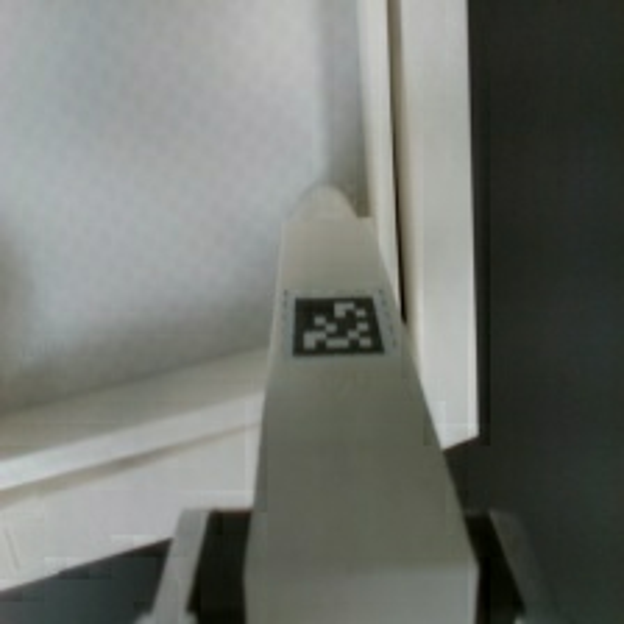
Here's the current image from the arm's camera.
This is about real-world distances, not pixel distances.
The straight-line distance between the point at (586,207) and the point at (254,327) is 14.2 cm.
From the lens, the point at (254,327) is about 18.9 cm away.
Measured from the camera, the closer of the point at (196,536) and the point at (586,207) is the point at (196,536).
From where the picture was taken, the point at (305,318) is about 10.9 cm away.
Seen from the camera, the point at (561,238) lies at a depth of 18.6 cm.
In the real scene, the point at (305,318) and the point at (149,302) are separated by 10.2 cm, point to point.
